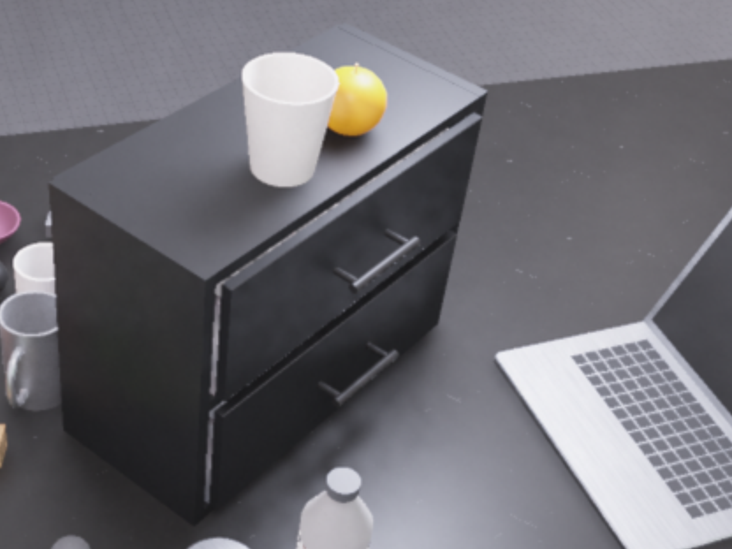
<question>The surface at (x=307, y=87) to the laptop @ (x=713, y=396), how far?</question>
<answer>Roughly 0.65 m in a straight line.</answer>
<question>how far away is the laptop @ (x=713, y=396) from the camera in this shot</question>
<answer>The laptop @ (x=713, y=396) sits about 1.50 m away.</answer>
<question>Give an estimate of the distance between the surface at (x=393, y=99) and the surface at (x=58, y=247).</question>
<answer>It comes to 0.38 m.</answer>
